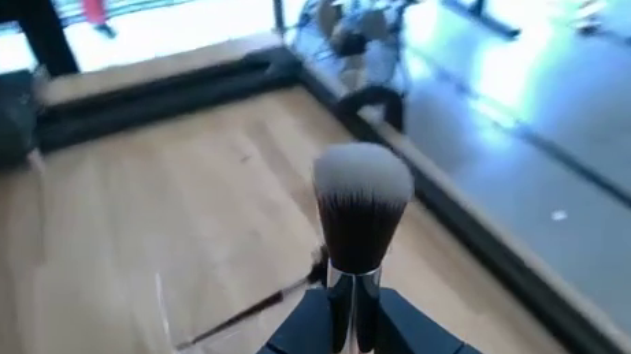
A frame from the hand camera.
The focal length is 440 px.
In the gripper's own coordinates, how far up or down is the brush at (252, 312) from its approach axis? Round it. down 11 cm
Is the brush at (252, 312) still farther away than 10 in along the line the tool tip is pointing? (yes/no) no
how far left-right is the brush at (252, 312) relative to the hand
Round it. left 5 cm
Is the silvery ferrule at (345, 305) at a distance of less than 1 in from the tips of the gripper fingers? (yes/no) yes
